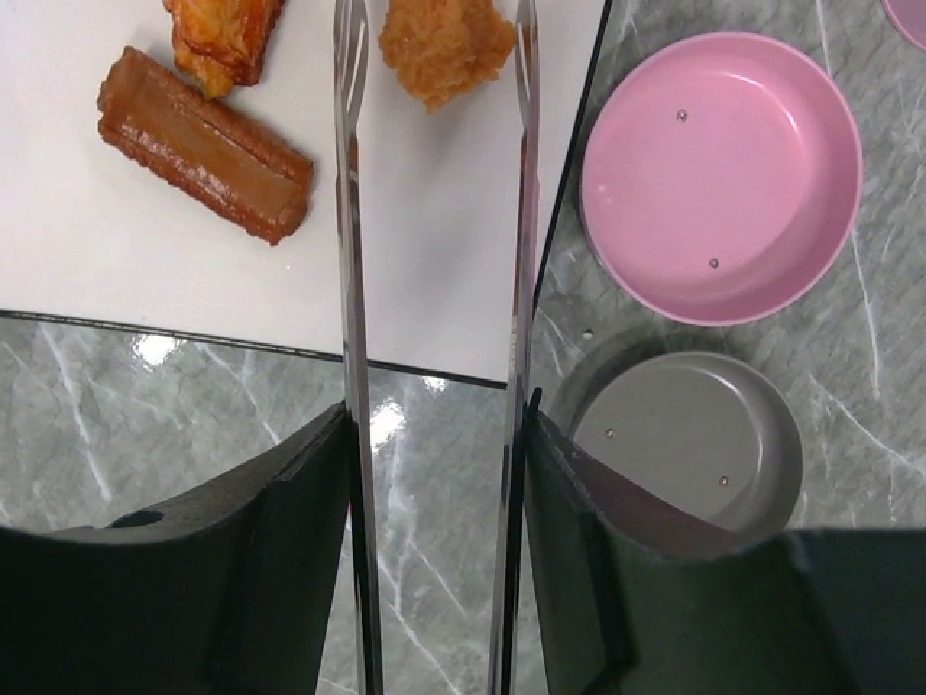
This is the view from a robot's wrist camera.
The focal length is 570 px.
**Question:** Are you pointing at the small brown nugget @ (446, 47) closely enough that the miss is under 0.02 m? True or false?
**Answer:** false

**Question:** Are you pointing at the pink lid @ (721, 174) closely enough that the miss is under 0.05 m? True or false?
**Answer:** false

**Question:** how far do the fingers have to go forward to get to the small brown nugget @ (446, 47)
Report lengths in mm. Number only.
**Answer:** 111

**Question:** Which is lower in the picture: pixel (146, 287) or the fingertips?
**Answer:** the fingertips

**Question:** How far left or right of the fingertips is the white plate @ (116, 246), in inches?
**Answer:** left: 4.8

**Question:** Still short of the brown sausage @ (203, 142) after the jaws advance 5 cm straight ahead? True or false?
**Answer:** true

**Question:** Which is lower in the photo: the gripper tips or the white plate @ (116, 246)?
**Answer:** the gripper tips

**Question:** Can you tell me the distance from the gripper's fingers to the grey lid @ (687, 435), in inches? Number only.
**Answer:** 7.0

